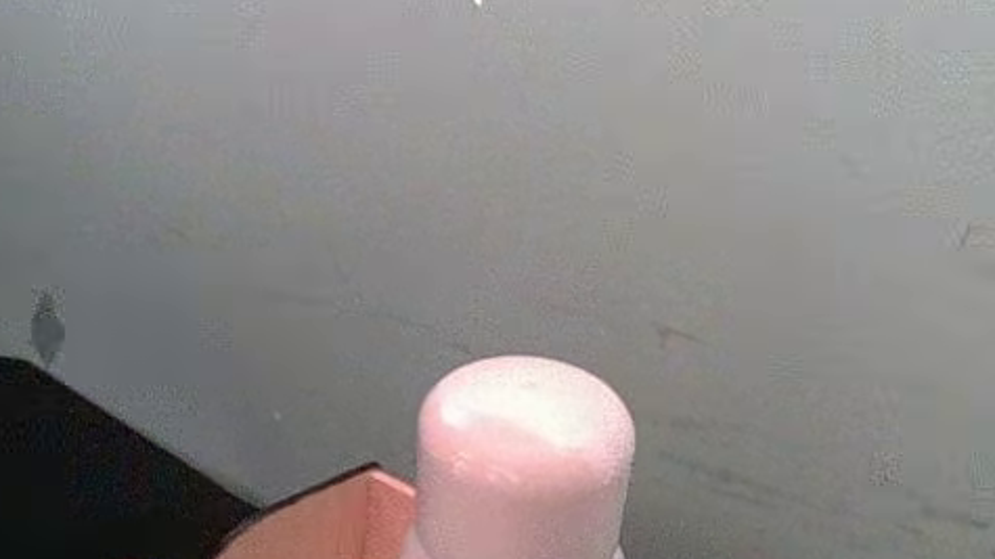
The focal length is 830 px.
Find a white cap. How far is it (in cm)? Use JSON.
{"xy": [524, 451], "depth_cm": 11.4}
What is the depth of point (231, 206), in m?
0.570
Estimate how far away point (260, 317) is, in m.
0.574
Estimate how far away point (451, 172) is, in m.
0.442
